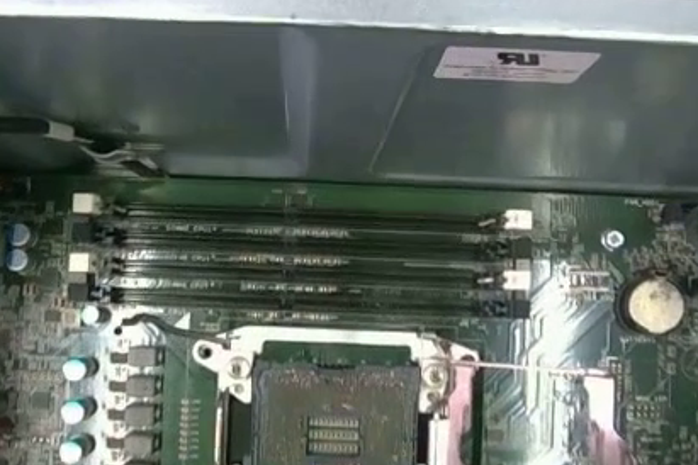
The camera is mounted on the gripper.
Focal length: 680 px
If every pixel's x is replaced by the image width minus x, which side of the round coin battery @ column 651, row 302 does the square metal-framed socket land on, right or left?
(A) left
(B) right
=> (B)
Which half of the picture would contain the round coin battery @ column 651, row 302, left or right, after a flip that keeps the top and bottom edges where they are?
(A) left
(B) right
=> (A)
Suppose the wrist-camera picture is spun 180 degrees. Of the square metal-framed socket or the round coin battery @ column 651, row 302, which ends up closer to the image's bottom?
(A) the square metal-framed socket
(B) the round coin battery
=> (B)
